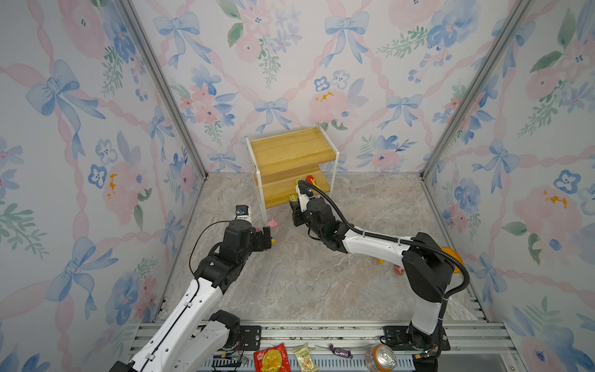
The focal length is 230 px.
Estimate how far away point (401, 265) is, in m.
0.524
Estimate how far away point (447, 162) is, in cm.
109.1
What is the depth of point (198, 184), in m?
1.240
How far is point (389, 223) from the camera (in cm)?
104.8
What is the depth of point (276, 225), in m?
1.023
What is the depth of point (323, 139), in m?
0.892
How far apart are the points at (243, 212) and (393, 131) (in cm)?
80.1
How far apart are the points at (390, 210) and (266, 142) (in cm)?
65.7
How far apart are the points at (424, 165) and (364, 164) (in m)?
0.318
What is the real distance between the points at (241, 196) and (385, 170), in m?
0.780
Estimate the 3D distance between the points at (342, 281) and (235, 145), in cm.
78.7
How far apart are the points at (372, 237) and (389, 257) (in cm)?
6.3
